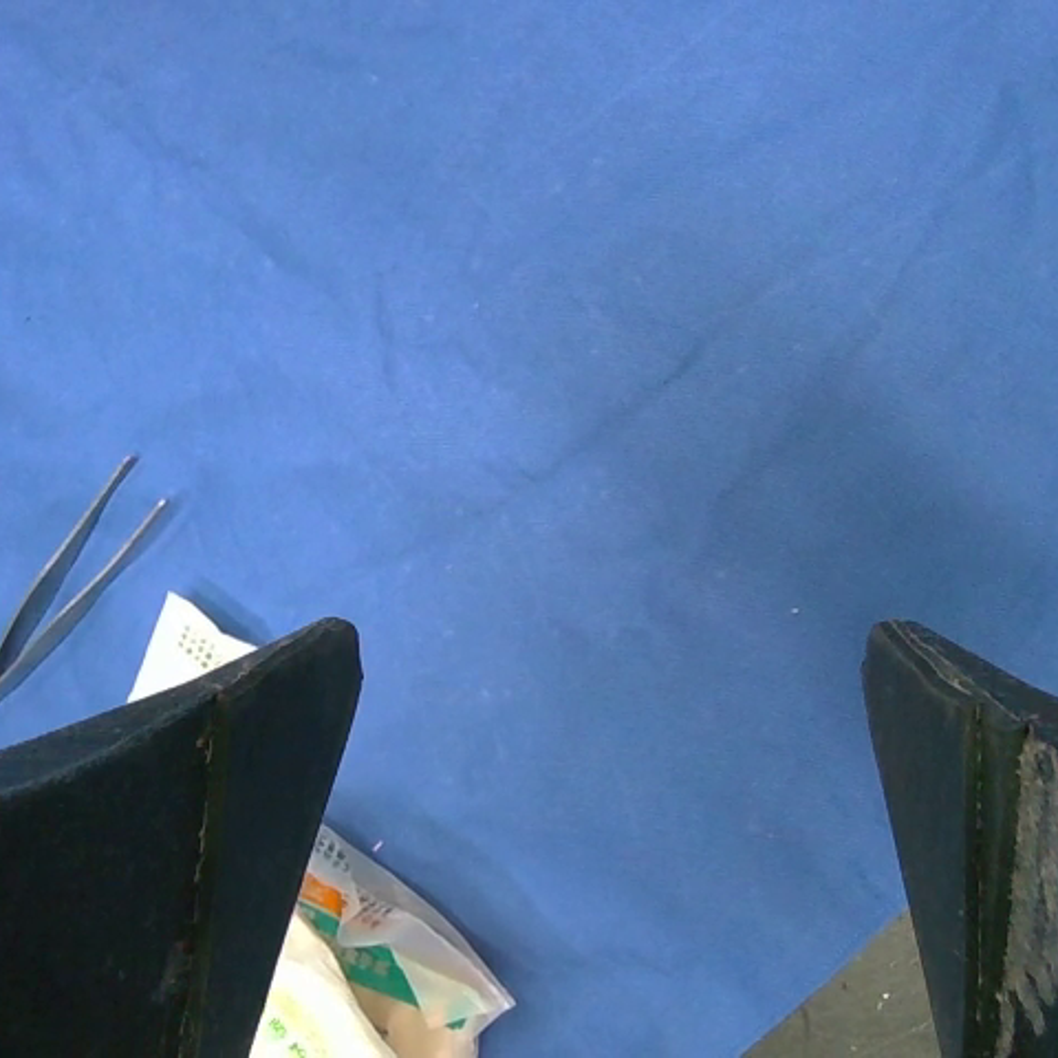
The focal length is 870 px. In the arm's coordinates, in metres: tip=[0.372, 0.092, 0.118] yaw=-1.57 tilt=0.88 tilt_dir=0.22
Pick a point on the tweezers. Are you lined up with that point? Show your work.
Tweezers: pixel (20, 651)
Going straight down, the gripper lands at: (702, 589)
Gap right in the image: about -0.236 m
Gap up in the image: about -0.028 m
Image right, in the arm's axes = (cos(yaw), sin(yaw)) = (cos(-1.57), sin(-1.57)) = (0.001, -1.000)
Image up, in the arm's axes = (-sin(yaw), cos(yaw)) = (1.000, 0.001)
Move = gap right * image right + gap up * image up = -0.236 * (0.001, -1.000) + (-0.028) * (1.000, 0.001) = (-0.028, 0.236) m
Target = tip + move = (0.372, 0.092) + (-0.028, 0.236) = (0.344, 0.328) m
Distance to move = sqrt((-0.028)^2 + 0.236^2) = 0.238 m
Lined up (within 0.02 m)? 0.238 >= 0.02, so no
